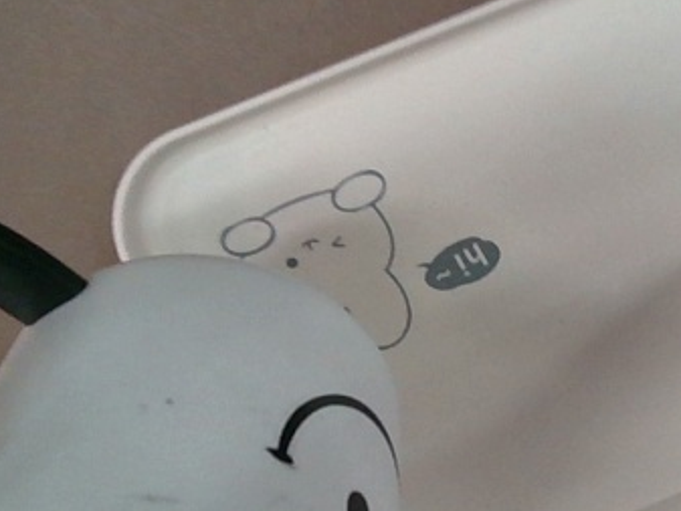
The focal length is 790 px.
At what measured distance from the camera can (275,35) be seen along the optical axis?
0.267 m

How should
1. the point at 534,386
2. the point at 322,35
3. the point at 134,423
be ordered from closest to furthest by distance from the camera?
1. the point at 134,423
2. the point at 322,35
3. the point at 534,386

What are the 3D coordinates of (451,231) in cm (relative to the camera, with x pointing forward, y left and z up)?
(27.7, -4.0, 0.9)

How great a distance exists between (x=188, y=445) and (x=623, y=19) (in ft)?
0.708

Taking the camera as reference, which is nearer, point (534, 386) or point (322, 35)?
point (322, 35)

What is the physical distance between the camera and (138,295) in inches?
5.80

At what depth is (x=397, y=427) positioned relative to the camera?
16.2cm

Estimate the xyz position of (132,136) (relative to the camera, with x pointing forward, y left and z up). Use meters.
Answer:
(0.274, 0.068, 0.039)

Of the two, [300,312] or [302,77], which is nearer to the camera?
[300,312]

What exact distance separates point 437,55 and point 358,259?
0.075 metres

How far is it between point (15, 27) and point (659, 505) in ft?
0.951

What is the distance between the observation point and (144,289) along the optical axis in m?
0.149

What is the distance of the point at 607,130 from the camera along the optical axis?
269 millimetres

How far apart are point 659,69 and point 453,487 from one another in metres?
0.173

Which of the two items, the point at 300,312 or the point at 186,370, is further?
the point at 300,312

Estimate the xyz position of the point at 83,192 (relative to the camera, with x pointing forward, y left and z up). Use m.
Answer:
(0.278, 0.085, 0.021)

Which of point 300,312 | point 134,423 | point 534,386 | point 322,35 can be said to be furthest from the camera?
point 534,386

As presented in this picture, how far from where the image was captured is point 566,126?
10.60 inches

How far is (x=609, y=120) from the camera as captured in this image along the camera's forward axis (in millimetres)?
269

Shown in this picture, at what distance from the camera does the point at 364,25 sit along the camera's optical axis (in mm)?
265

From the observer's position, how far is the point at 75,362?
13.4 centimetres

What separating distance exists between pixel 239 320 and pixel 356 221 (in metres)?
0.136

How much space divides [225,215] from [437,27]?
9.6 centimetres
